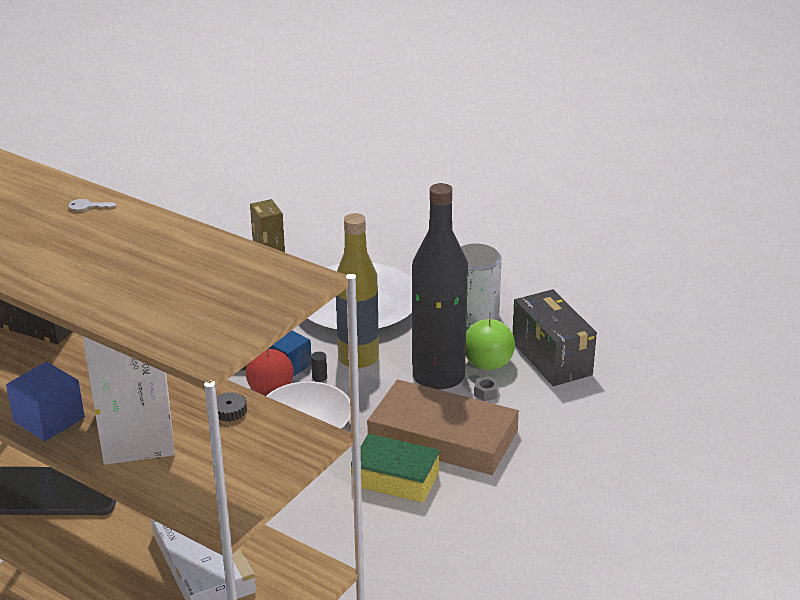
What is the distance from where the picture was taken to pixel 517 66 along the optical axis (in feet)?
9.289

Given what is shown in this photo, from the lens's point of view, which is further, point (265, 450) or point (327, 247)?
point (327, 247)

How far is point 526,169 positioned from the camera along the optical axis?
8.011 ft

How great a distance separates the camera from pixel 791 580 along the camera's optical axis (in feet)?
5.165

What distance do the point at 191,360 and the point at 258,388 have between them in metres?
0.809

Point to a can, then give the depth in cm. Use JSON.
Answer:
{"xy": [482, 282], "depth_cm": 196.5}

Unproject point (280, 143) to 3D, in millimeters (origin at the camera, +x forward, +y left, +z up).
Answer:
(2535, 226, 297)

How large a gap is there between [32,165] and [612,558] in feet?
2.665

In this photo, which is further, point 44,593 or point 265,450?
point 44,593

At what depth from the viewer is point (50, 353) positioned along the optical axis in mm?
1353

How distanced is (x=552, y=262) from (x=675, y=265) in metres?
0.198

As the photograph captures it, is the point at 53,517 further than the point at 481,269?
No

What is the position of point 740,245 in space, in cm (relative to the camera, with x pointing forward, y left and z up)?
(221.3, -56.3, 9.0)

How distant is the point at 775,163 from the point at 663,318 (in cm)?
58.2

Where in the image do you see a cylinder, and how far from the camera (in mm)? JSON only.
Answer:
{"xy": [319, 366], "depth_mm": 1890}

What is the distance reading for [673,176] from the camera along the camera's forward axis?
241.6cm

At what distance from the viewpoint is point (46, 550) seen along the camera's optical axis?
1.364 m

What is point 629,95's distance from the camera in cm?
270.7

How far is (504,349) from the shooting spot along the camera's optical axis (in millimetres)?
1889
